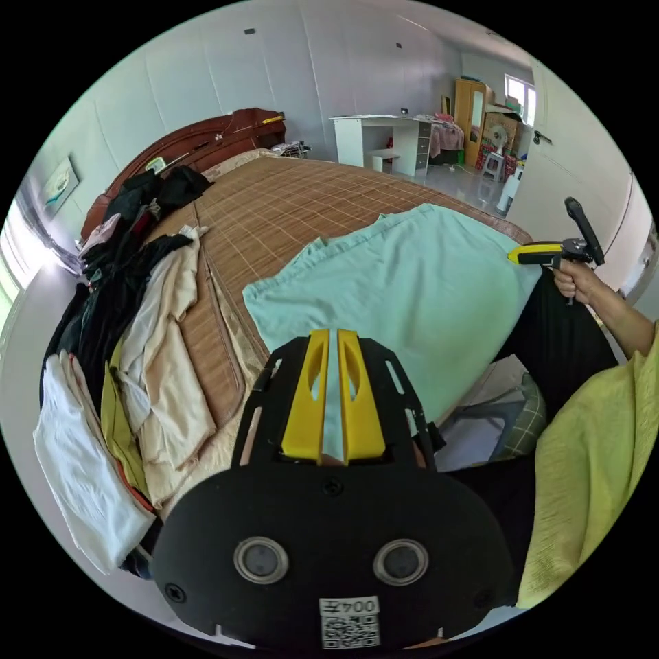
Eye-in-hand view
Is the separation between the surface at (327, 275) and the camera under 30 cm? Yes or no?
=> no
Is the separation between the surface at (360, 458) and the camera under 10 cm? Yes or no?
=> yes
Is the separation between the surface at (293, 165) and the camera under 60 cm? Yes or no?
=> no
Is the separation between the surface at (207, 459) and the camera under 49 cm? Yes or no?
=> yes
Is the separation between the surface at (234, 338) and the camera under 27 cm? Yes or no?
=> no
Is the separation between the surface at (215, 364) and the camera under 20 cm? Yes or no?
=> no
